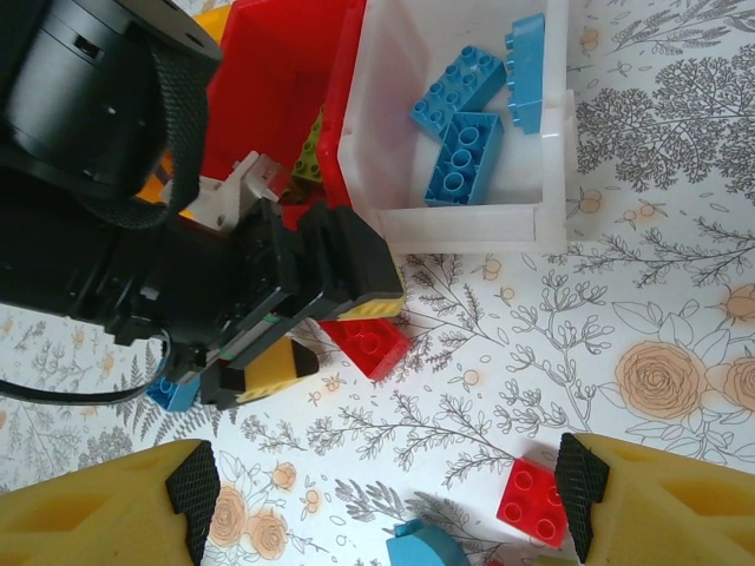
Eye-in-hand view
Compared with the spot now at the image centre, does the small square red brick located at (531, 495) slip out of the picture later or earlier when the camera turns left?
Earlier
Which of the gripper's sides, left or right, faces the small square red brick located at (531, 495) from the wrist camera's view?
Right
